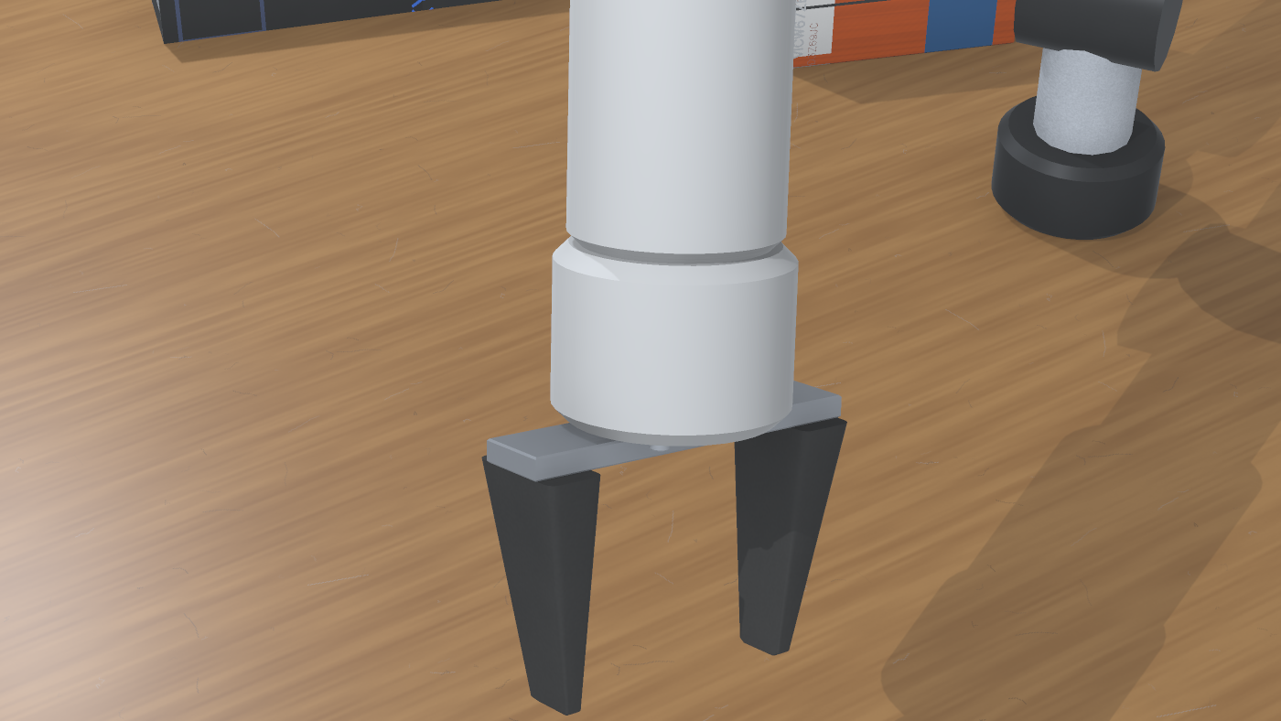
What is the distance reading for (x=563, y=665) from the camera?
1.922 ft

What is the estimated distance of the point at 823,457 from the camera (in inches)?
24.41

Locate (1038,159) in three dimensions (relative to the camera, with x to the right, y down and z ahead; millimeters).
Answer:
(162, -82, 998)

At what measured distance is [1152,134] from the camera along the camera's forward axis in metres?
1.01

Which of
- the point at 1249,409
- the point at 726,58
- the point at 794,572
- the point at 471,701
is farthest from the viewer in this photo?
the point at 1249,409

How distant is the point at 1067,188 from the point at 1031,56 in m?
0.16

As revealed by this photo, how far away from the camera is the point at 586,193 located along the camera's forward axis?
1.879ft

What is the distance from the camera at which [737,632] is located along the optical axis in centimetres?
82.2

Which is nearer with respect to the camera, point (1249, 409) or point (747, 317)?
point (747, 317)

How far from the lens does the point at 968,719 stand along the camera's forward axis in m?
0.79

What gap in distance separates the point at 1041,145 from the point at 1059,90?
0.03 metres

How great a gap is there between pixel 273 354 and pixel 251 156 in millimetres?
144

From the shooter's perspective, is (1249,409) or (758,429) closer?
(758,429)

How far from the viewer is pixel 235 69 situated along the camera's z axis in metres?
1.11

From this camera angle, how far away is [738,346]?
571mm

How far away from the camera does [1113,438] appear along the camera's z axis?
0.91 meters

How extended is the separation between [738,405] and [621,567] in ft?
0.92

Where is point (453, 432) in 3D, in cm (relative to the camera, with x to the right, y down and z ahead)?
(-6.9, 2.7, 90.5)

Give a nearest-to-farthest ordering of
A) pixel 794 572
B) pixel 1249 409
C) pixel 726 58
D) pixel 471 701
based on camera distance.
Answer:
pixel 726 58 → pixel 794 572 → pixel 471 701 → pixel 1249 409

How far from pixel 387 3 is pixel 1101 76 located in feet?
1.16

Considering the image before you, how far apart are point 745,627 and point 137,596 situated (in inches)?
10.83

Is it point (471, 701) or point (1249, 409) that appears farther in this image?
point (1249, 409)

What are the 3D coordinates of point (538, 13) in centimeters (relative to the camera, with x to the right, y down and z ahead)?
(-4.8, -16.5, 115.8)
